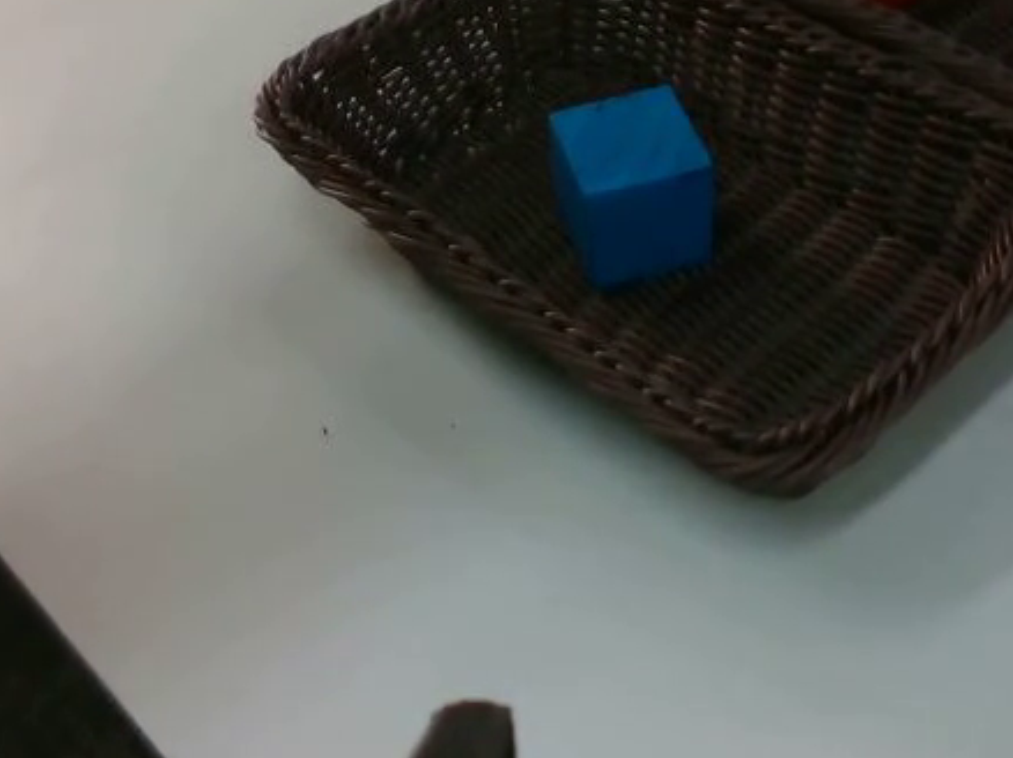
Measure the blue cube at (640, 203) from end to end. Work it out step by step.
Physical size ~ 6.9 cm
Edges: (614, 98), (658, 275)
Apparent size = sqrt((658 - 614)**2 + (275 - 98)**2) = 182 px
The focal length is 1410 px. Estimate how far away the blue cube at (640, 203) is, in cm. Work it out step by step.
Distance = focal length * physical size / apparent size = 1410 * 6.9 / 182 = 53.5 cm
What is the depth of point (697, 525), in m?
0.481
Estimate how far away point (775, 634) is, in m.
0.451
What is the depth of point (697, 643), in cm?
45.1
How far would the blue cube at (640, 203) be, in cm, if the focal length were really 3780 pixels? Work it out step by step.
Distance = focal length * physical size / apparent size = 3780 * 6.9 / 182 = 143.3 cm
